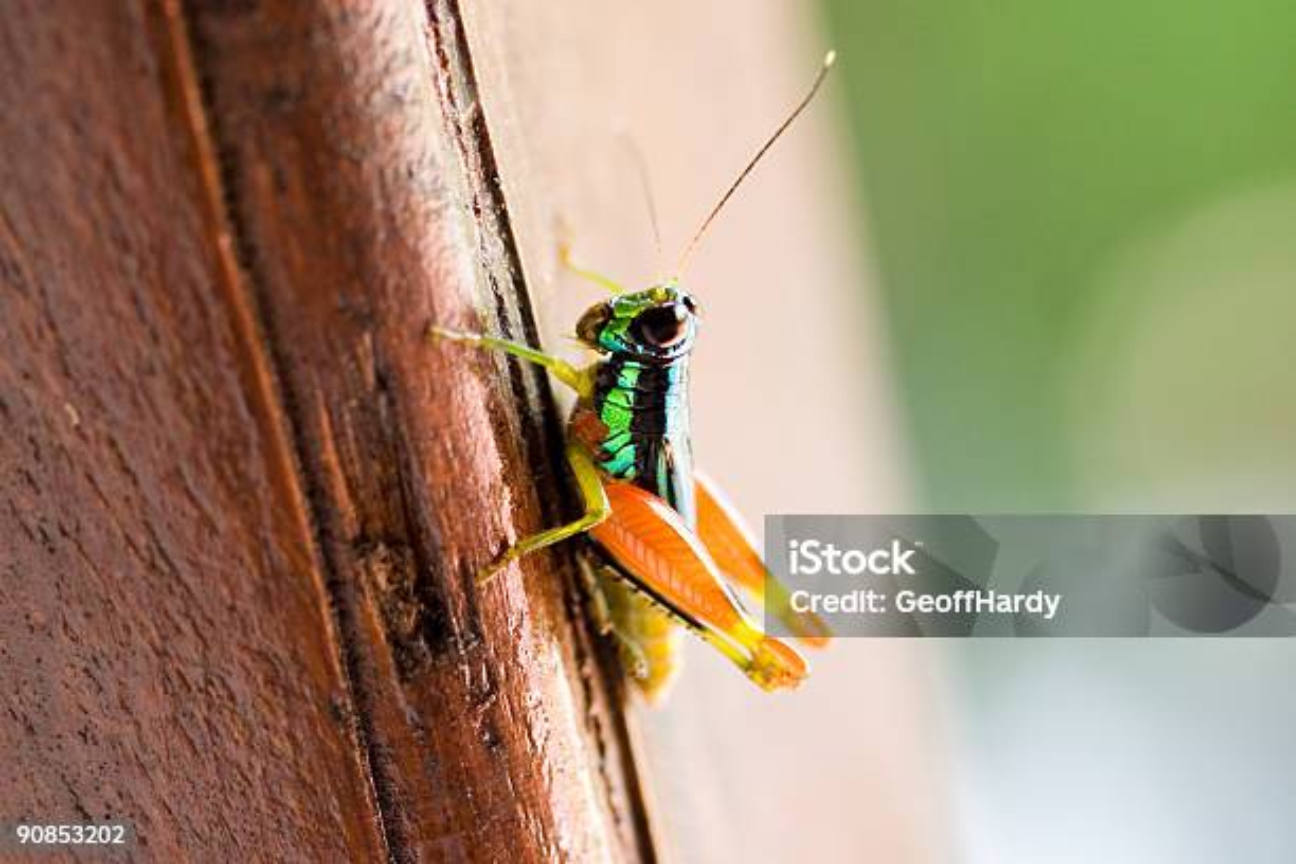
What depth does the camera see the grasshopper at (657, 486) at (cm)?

8.1

